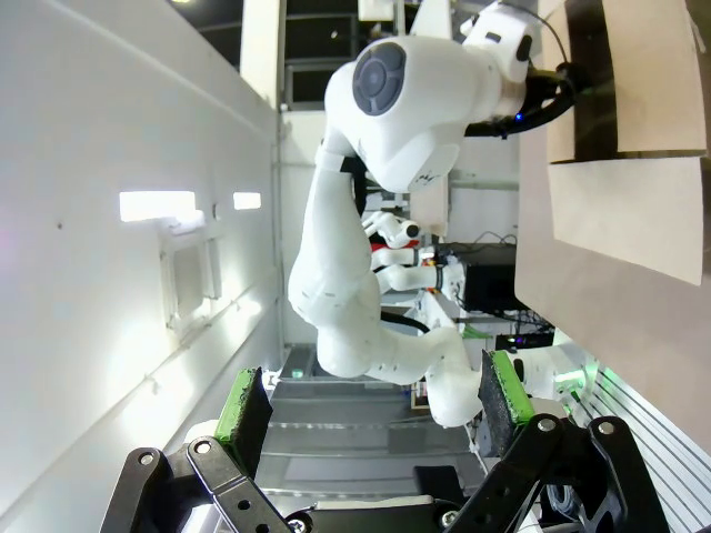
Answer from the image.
Q: Which one is closer to the lens, pixel (338, 98) or pixel (478, 298), in this image? Reply in plain English.
A: Pixel (338, 98), by the look of it.
Q: Compute the depth of the carton in camera coordinates. Reply in plain English. Not visible? Then just say can't see it.
A: About 0.33 metres.
